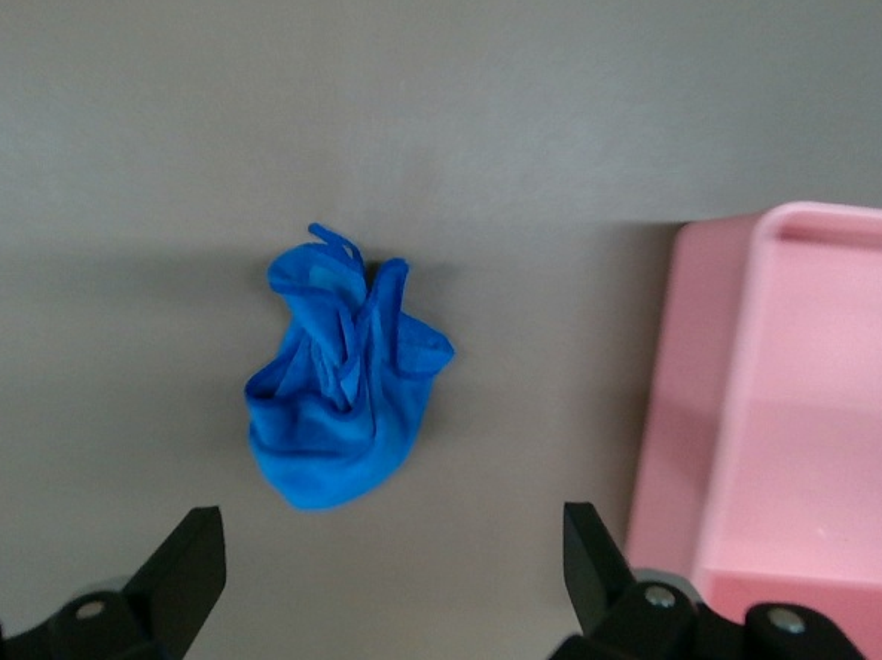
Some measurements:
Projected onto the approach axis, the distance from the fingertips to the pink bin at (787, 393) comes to 18.0 cm.
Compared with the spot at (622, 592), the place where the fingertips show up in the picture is higher.
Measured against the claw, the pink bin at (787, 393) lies right.
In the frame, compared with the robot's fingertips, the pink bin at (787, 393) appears higher.
